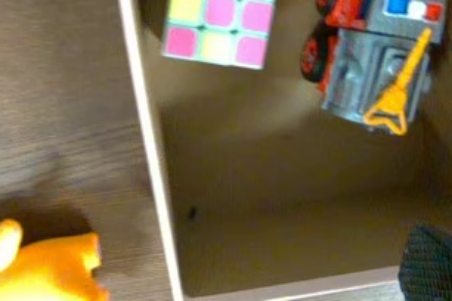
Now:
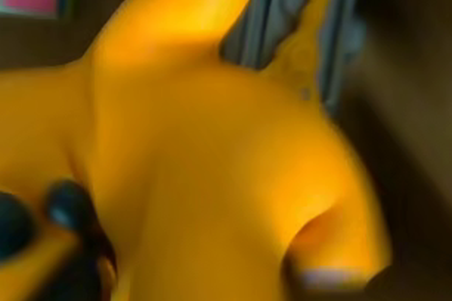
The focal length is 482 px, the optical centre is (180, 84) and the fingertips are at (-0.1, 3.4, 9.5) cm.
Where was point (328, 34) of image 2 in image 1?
[411, 87]
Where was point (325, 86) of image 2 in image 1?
[403, 112]
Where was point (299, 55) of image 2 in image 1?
[394, 97]
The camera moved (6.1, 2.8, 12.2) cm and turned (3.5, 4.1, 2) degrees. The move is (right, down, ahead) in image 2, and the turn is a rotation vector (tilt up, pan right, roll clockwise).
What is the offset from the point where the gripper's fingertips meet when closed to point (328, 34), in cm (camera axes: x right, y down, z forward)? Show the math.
In image 1: (411, 87)
Lens distortion: small
Corrected for the turn = (411, 87) rotated by (-3.5, -4.1, -2) degrees = (371, 109)
Disparity in y = 109 − 34 = 75 px
Pixels from centre = 109 − 84 = 25 px
Depth = (focal length × move down − pixels from centre × move ahead) / disparity = (482 × 2.8 − 25 × 12.2) / 75 = (1349.6 − 305) / 75 = 1044.6 / 75 = 13.9 cm
Right of the camera = (x − centre x) × depth / focal length = (328 − 180) × 13.9 / 482 = 4.3 cm
Down from the camera = (y − centre y) × depth / focal length = (34 − 84) × 13.9 / 482 = -1.4 cm
From the fingertips = (right, down, depth) − fingertips = (4.3, -1.4, 13.9) − (-0.1, 3.4, 9.5) = (4.4, -4.8, 4.4) cm
Would the fingertips close on that exact spot? no
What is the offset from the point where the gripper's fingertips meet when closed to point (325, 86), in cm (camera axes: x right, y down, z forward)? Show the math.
In image 1: (403, 112)
Lens distortion: small
Corrected for the turn = (403, 112) rotated by (-3.5, -4.1, -2) degrees = (365, 133)
Disparity in y = 133 − 86 = 47 px
Pixels from centre = 133 − 84 = 49 px
Depth = (focal length × move down − pixels from centre × move ahead) / disparity = (482 × 2.8 − 49 × 12.2) / 47 = (1349.6 − 597.8) / 47 = 751.8 / 47 = 16.0 cm
Right of the camera = (x − centre x) × depth / focal length = (325 − 180) × 16.0 / 482 = 4.8 cm
Down from the camera = (y − centre y) × depth / focal length = (86 − 84) × 16.0 / 482 = 0.1 cm
From the fingertips = (right, down, depth) − fingertips = (4.8, 0.1, 16.0) − (-0.1, 3.4, 9.5) = (4.9, -3.3, 6.5) cm
Would the fingertips close on that exact spot? no
